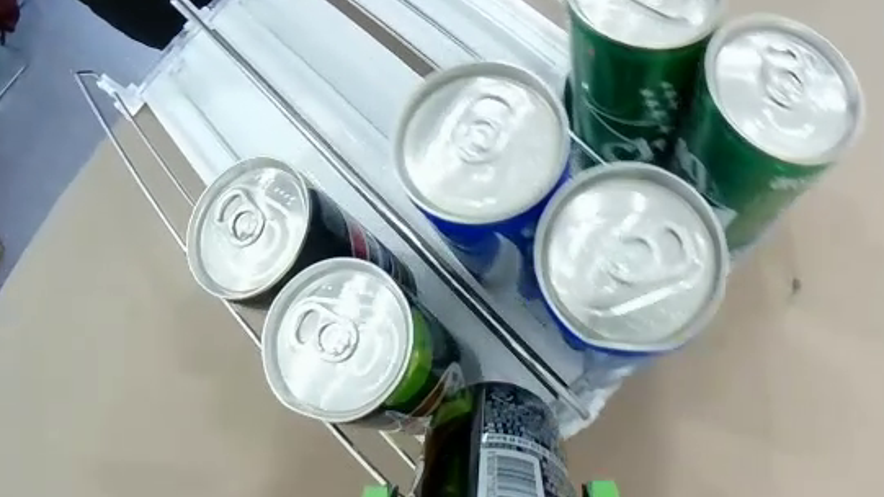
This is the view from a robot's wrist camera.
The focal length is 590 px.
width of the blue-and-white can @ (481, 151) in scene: 0.051 meters
